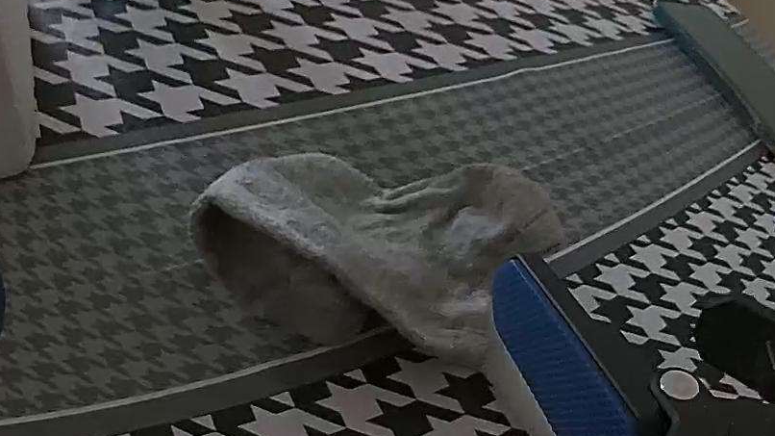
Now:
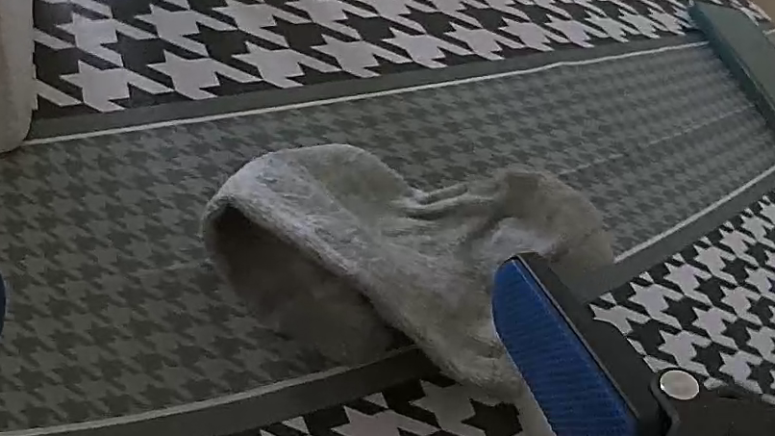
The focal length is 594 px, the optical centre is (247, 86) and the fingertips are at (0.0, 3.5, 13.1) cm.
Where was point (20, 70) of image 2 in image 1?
[24, 101]
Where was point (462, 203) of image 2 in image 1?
[423, 196]
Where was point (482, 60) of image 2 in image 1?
[447, 72]
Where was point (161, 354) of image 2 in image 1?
[160, 343]
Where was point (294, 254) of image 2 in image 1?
[271, 246]
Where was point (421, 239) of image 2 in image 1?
[387, 230]
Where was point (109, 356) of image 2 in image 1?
[113, 347]
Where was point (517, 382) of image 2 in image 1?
[481, 351]
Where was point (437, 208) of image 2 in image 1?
[402, 202]
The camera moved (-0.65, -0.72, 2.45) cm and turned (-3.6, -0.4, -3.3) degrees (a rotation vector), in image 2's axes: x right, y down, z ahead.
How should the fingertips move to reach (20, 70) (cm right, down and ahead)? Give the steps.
In image 1: (24, 101)
Lens distortion: small
Without the rotation = (24, 101) rotated by (3.6, 0.4, 3.3) degrees = (29, 51)
Parallax in y = 51 − 70 = -19 px
Pixels from centre = 51 − 86 = -35 px
Depth = (focal length × move down − pixels from centre × move ahead) / parallax = (594 × (-0.72) − (-35) × 2.45) / (-19) = (-427.68 − (-85.75)) / (-19) = -341.93 / (-19) = 18.0 cm
Right of the camera ≈ -7.2 cm
Down from the camera ≈ -0.5 cm
Offset = (right, down, depth) − fingertips = (-7.2, -0.5, 18.0) − (0.0, 3.5, 13.1) = (-7.2, -4.0, 4.9) cm
Between the fingers? no
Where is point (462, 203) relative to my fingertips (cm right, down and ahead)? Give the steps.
In image 1: (423, 196)
Lens distortion: too large to triangulate
Estimated depth ≈ 17.4 cm
Right of the camera ≈ 6.7 cm
Down from the camera ≈ 3.6 cm
Offset = (right, down, depth) − fingertips = (6.7, 3.6, 17.4) − (0.0, 3.5, 13.1) = (6.7, 0.1, 4.3) cm
Between the fingers? no
